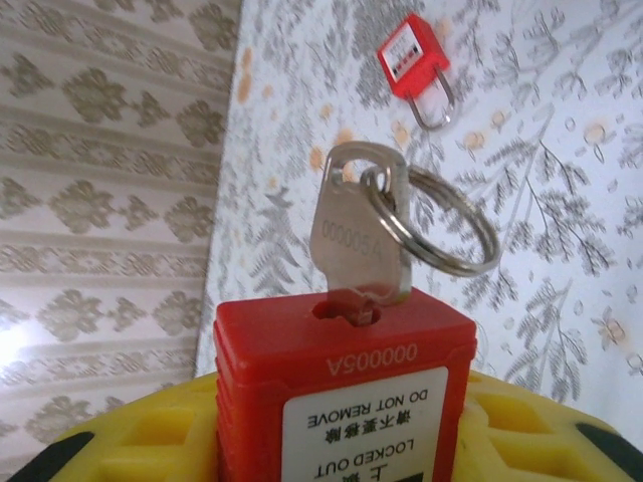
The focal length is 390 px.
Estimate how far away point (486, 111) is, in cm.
24.1
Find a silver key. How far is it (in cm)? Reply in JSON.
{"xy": [365, 265], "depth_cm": 7.0}
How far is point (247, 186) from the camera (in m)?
0.486
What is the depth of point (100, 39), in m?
0.487
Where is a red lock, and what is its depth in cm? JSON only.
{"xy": [327, 399], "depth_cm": 5.4}
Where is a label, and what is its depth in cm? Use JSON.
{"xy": [374, 431], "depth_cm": 5.9}
